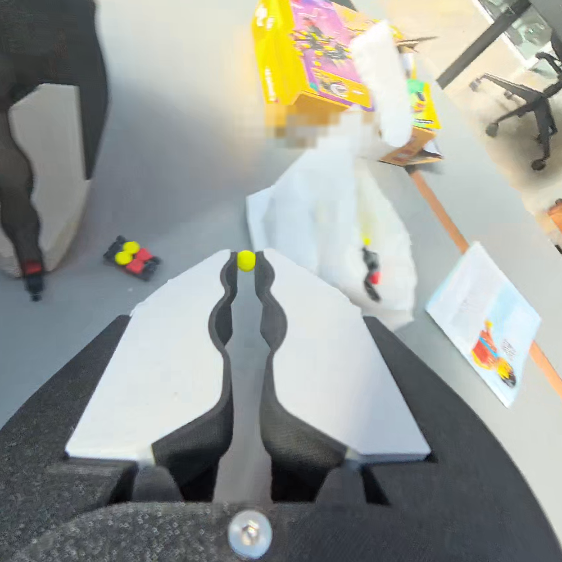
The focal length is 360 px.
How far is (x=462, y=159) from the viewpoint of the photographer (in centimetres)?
45.7

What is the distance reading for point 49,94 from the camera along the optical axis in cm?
14.3

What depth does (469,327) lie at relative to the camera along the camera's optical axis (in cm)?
33.3

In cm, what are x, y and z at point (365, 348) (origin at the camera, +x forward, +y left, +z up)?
(8.7, -1.9, -1.6)

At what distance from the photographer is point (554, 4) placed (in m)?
1.278

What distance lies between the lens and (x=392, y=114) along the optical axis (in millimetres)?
237

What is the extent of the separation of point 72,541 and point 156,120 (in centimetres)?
27.1

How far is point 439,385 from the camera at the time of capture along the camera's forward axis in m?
0.080

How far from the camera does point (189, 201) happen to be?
0.248 metres

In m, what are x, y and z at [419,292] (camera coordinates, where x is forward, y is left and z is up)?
(0.328, -0.118, -0.010)

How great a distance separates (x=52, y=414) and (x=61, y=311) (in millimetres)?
140

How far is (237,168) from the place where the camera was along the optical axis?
0.923ft

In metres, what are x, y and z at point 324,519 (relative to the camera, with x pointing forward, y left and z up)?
(0.051, -0.006, -0.034)

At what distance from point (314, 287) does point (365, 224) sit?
0.137 m

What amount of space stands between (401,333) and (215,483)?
18.1 cm

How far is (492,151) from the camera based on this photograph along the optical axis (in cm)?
222.6
